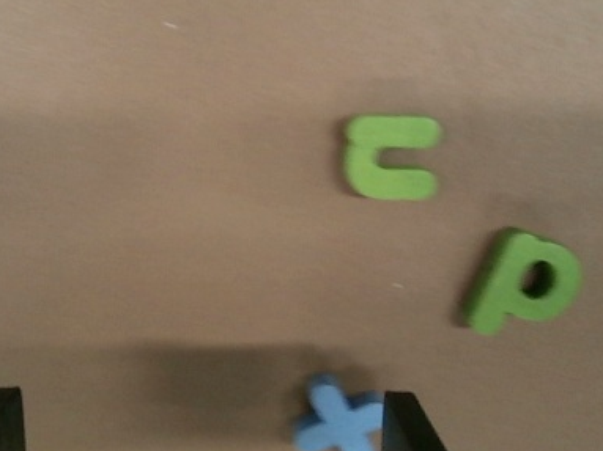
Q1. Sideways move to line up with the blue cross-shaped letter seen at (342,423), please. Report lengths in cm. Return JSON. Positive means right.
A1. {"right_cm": 4.1}

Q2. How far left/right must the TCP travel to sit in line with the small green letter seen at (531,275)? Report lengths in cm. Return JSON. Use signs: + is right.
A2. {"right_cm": 9.6}

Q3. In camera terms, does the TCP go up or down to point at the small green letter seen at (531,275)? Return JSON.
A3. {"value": "up"}

